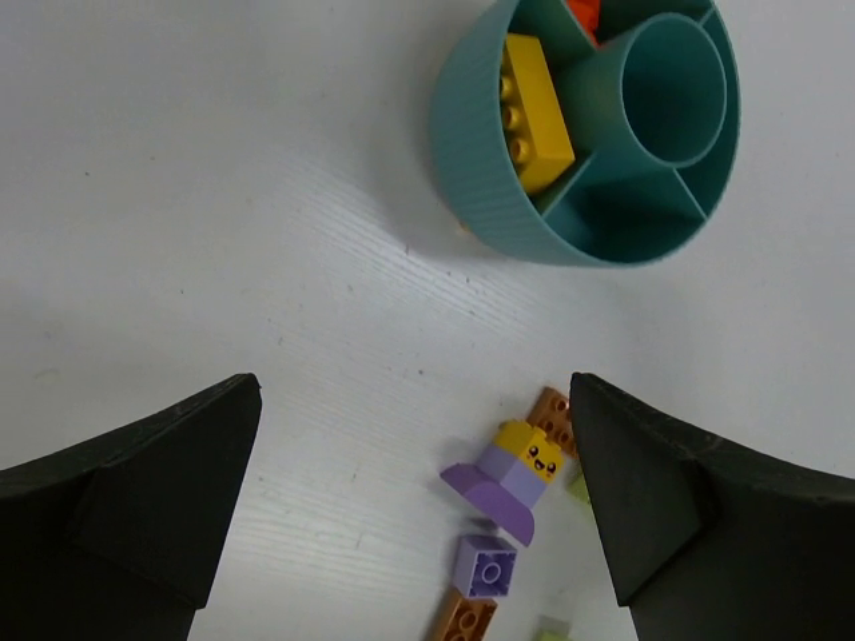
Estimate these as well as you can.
With two side-by-side cameras at this spot, which would have the smaller pixel offset between views: the yellow lego at (532, 120) or the purple brick at (485, 557)? -> The purple brick
Suppose another picture is butted against this photo's right edge. Is the round teal plastic dish at (648, 99) nearer that shared border than the opposite edge? -> Yes
First claim: the yellow lego at (532, 120) is nearer the camera than the purple brick at (485, 557). Second claim: the purple brick at (485, 557) is nearer the camera than the yellow lego at (532, 120). Which is false, the second claim or the first claim? -> The second claim
Which is nearer to bumping into the top border of the picture: the purple brick at (485, 557) or the yellow lego at (532, 120)? -> The yellow lego
